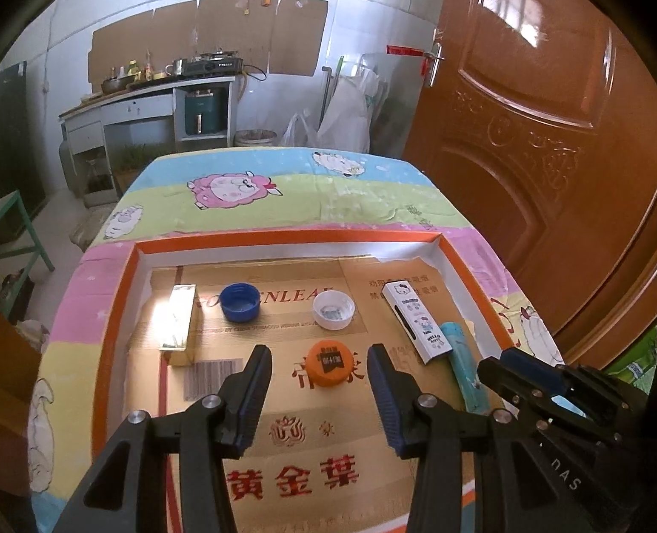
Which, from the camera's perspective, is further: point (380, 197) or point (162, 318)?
point (380, 197)

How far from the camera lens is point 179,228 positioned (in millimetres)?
251

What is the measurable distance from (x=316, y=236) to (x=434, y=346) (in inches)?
5.25

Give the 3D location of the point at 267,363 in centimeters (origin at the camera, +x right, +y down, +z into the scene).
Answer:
(-2.7, 4.2, 10.7)

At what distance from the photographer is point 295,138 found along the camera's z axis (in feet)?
3.572

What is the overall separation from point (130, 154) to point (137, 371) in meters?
1.897

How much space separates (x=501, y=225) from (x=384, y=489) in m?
0.650

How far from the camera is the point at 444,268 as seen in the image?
25.3 centimetres

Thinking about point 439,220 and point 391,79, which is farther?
point 391,79

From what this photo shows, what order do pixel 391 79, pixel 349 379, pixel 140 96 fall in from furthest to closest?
pixel 391 79 → pixel 140 96 → pixel 349 379

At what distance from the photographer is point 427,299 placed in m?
0.230

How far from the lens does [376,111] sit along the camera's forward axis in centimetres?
127.6

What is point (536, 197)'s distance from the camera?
1.449 ft

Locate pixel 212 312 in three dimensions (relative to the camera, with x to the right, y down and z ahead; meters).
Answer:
(-0.087, 0.034, 0.180)

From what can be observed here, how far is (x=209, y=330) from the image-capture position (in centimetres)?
16.9

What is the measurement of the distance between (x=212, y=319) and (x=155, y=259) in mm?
84

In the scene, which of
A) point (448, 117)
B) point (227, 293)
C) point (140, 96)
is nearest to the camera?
point (227, 293)

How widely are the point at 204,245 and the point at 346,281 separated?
12.7 centimetres

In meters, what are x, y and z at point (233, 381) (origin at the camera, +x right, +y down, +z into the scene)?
(-0.036, 0.043, 0.087)

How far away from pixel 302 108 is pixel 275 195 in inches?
66.61

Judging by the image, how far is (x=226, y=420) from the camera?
0.068m

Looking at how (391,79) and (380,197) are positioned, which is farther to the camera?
(391,79)

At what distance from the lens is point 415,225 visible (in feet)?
1.094
